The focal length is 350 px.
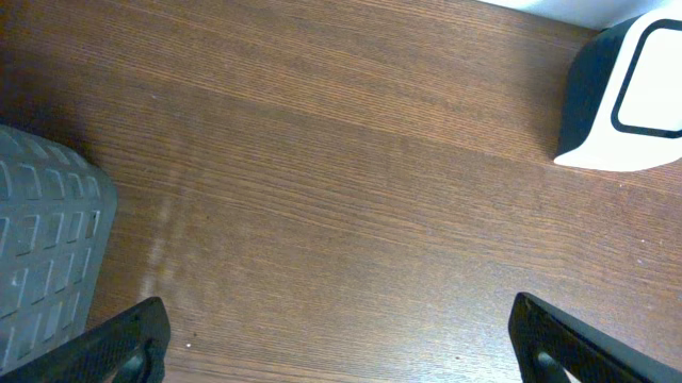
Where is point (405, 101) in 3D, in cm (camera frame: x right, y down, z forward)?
(6.3, -9.0, 34.1)

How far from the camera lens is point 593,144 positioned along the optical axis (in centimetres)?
29.1

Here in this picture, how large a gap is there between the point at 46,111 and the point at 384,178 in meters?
0.326

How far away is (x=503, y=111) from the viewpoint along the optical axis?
0.346 meters

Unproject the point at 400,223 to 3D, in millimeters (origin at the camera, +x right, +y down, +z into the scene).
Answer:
(57, 31, 339)

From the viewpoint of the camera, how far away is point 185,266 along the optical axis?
328 millimetres

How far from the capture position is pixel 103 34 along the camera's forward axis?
32.6 centimetres

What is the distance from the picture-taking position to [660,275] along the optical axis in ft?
1.158

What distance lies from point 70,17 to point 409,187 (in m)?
0.362

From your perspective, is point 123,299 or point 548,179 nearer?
point 123,299

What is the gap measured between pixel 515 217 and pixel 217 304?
0.304m

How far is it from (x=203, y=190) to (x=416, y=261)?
217 mm

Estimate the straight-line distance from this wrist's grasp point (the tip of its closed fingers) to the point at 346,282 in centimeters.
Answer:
24.7

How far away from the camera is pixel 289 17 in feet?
1.103

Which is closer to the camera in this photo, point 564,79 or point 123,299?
point 123,299

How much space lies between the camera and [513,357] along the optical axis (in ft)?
1.128

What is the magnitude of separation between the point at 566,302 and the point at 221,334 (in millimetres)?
344

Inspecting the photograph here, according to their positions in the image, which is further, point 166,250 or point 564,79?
point 564,79

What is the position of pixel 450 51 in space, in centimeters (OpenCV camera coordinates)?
(10.8, -14.1, 34.4)

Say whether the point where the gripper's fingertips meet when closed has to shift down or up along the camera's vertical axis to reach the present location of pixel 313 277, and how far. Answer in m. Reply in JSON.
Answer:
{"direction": "down", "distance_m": 0.048}

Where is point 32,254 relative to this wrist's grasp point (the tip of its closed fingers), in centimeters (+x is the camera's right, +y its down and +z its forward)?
(-19.0, 0.5, 11.6)

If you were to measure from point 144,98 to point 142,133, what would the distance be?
0.034 meters

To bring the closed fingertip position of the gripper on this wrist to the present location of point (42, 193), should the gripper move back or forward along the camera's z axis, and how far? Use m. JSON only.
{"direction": "forward", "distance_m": 0.118}

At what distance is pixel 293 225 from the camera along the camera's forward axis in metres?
0.334

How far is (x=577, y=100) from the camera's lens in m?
0.320
